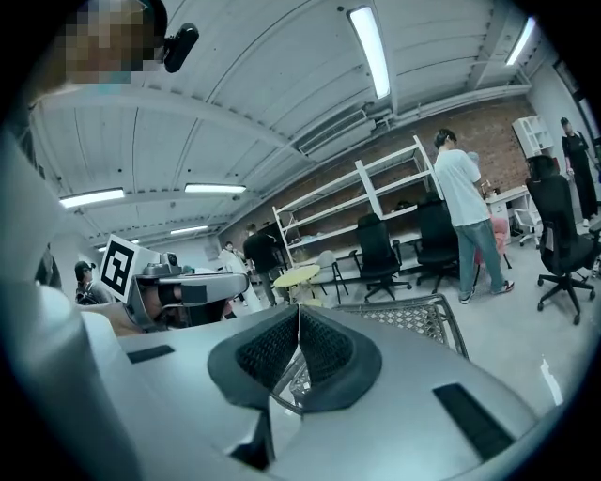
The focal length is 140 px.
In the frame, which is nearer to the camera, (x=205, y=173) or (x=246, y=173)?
(x=205, y=173)

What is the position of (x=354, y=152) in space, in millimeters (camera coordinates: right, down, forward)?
(987, -1627, 2368)

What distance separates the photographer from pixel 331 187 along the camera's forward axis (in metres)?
2.30

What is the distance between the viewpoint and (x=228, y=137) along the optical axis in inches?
62.64

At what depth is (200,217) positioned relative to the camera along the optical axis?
156.60 inches

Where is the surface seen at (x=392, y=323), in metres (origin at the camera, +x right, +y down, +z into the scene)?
(0.370, 0.349, 0.472)

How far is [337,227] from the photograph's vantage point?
110.78 inches

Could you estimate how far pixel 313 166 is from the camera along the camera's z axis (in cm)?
275.3

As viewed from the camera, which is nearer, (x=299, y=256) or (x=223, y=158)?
(x=223, y=158)

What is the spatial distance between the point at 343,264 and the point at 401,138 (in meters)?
2.58

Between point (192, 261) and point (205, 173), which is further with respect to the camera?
point (192, 261)

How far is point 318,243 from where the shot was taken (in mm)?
3085

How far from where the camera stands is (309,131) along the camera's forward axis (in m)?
1.99

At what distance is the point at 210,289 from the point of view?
0.406ft

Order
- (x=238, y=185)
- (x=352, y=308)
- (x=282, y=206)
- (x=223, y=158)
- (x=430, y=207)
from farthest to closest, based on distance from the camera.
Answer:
(x=282, y=206) → (x=238, y=185) → (x=223, y=158) → (x=430, y=207) → (x=352, y=308)

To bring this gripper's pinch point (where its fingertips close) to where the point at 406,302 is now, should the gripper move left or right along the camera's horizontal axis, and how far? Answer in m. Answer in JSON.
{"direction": "right", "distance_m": 0.498}

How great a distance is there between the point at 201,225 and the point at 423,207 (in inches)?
205.35

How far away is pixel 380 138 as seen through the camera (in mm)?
2050

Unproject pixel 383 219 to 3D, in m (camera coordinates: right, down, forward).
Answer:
(1.161, -0.274, 1.863)

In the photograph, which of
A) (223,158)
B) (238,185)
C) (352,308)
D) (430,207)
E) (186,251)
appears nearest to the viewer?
(352,308)

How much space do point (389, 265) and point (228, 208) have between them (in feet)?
14.54

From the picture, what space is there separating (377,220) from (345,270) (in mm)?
1174

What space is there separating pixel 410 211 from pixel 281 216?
279.5 cm

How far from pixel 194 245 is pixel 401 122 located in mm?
6802

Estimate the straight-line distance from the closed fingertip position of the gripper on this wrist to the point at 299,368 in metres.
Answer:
0.54

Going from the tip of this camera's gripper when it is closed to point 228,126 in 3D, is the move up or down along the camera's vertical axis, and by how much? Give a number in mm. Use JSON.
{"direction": "up", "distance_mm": 1325}

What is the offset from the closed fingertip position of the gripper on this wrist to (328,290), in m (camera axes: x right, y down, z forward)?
(0.448, 0.840, 2.217)
